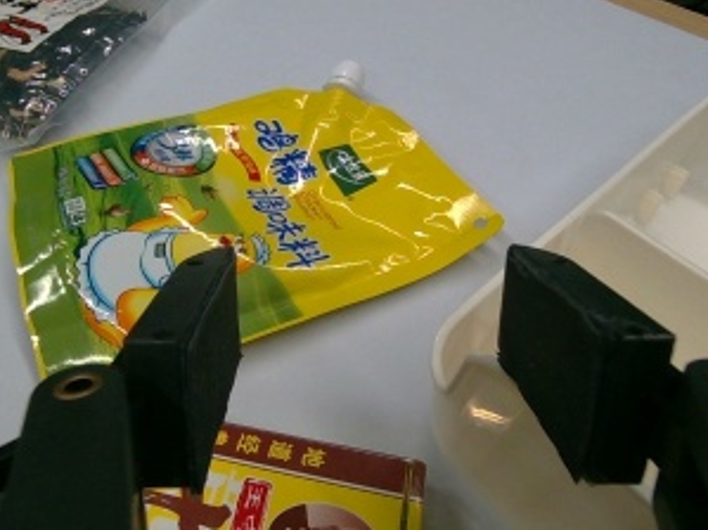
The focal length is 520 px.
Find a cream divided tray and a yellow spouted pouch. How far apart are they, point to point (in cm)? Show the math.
Cream divided tray: at (697, 233), depth ≈ 24.4 cm
Yellow spouted pouch: at (294, 176), depth ≈ 26.4 cm
Gap across the image ≈ 19.6 cm
Depth gap = 26.4 - 24.4 = 2.0 cm
Total distance = sqrt(gap across the image^2 + depth gap^2) = sqrt(19.6^2 + 2.0^2) = 19.7 cm
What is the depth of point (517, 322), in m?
0.091
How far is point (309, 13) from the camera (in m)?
0.381
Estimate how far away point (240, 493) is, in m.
0.158
